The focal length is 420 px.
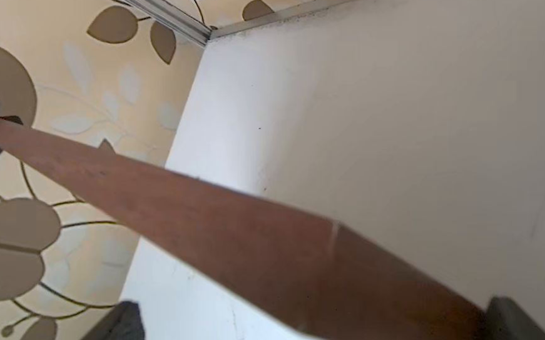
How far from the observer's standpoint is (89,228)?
2.816 feet

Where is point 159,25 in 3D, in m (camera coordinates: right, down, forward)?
(-0.241, -0.295, 0.894)

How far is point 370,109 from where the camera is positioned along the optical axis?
1.643ft

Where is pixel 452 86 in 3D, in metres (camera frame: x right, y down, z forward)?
(0.192, -0.083, 0.424)

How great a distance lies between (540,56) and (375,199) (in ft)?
0.699

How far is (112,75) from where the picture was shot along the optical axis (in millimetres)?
848

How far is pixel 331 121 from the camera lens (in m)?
0.544

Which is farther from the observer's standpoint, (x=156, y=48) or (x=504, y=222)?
(x=156, y=48)

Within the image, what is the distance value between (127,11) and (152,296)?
512mm

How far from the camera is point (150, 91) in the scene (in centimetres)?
89.9

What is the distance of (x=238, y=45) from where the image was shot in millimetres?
781

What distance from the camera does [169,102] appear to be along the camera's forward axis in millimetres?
928

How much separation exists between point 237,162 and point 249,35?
24.0 centimetres

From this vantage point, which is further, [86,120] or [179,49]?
[179,49]

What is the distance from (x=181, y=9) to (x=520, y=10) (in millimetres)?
683

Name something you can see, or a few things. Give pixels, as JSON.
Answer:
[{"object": "top rail", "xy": [248, 234]}]

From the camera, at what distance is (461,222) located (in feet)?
1.267

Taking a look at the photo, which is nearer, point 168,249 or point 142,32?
point 168,249
